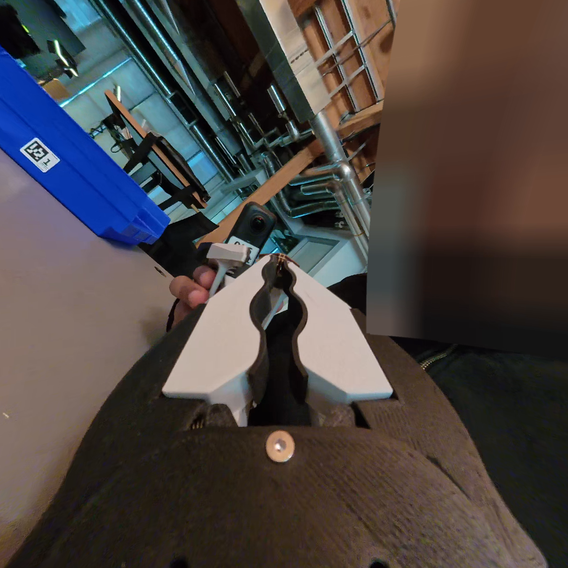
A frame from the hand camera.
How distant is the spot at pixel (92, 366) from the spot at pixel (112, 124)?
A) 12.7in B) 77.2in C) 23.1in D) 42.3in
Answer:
B) 77.2in
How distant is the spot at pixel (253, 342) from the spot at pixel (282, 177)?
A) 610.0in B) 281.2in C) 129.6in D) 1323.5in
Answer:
C) 129.6in
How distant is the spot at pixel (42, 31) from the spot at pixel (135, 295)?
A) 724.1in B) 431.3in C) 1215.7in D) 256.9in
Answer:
D) 256.9in
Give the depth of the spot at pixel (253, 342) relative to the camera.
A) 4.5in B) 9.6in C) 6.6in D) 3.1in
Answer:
D) 3.1in
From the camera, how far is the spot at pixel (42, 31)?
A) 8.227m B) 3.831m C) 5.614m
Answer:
B) 3.831m
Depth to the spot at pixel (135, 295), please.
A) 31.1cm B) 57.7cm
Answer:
A) 31.1cm
